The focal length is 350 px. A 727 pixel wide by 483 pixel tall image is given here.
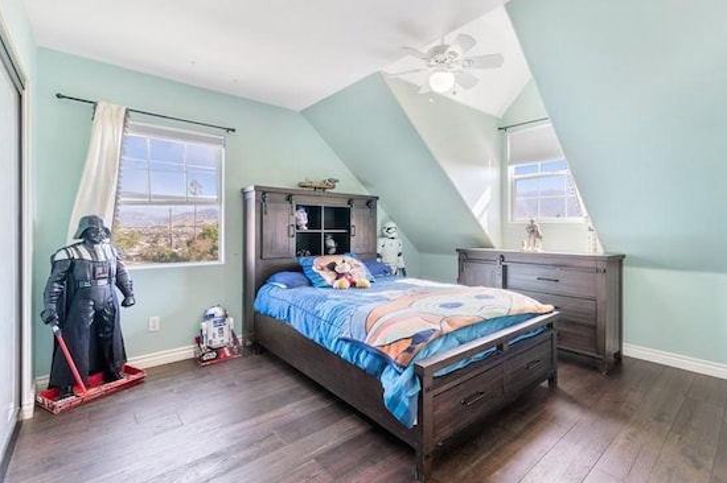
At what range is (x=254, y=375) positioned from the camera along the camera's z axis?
3.01 metres

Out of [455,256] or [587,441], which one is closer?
[587,441]

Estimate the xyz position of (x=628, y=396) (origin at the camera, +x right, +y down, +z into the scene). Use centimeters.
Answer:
(196, 115, 254)

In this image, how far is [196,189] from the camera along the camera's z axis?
11.4 feet

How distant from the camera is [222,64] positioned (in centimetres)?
292

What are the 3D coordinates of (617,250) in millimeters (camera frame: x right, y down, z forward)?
(2466, 82, 3320)

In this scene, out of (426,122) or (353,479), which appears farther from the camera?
(426,122)

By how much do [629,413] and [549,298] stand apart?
126cm

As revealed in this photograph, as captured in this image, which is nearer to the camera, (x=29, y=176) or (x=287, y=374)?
(x=29, y=176)

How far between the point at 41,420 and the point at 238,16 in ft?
9.36

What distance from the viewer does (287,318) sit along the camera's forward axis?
9.72ft

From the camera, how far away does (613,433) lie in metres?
2.07

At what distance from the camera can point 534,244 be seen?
382 cm

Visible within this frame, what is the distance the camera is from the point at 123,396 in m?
2.65

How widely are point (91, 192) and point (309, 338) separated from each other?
2016 millimetres

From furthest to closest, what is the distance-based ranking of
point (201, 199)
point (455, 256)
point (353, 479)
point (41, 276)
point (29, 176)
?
point (455, 256) → point (201, 199) → point (41, 276) → point (29, 176) → point (353, 479)

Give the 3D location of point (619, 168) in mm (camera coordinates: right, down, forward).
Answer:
(2059, -590, 2752)

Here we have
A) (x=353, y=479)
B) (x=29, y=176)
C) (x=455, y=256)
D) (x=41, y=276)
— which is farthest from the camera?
(x=455, y=256)

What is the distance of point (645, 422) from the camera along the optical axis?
7.15ft

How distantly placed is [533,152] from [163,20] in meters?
3.86

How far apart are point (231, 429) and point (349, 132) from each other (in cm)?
302

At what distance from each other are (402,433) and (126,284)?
231 cm

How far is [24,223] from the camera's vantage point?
2263mm
